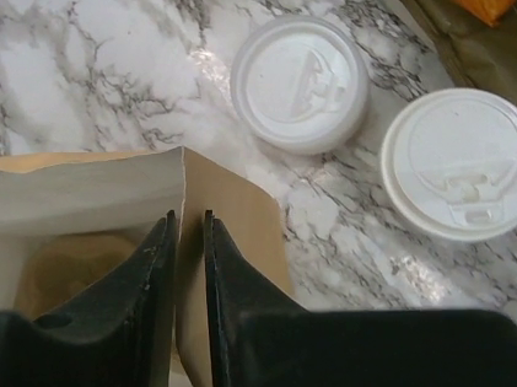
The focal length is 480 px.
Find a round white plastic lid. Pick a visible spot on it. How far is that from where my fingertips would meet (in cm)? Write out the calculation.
Where the fingertips would meet: at (189, 228), depth ≈ 14.9 cm
Round white plastic lid: at (464, 156), depth ≈ 26.9 cm
Ahead = object depth − fingertip depth = 26.9 − 14.9 = 12.0 cm
Right of the fingertips ≈ 14.9 cm
Down from the fingertips ≈ -2.4 cm
Distance = √(ahead² + right² + down²) = √(12.0² + 14.9² + (-2.4)²) = 19.3 cm
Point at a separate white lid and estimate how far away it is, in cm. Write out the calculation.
Position in the image: (300, 82)
Opposite edges: (251, 35), (350, 134)
Span in pixels = √((350 − 251)² + (134 − 35)²) = 140 px
True span ≈ 10.1 cm
Distance from the camera = focal length × true span / span in pixels = 480 × 10.1 / 140 = 34.6 cm
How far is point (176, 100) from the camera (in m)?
0.419
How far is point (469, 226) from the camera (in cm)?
25.9
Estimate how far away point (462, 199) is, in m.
0.266
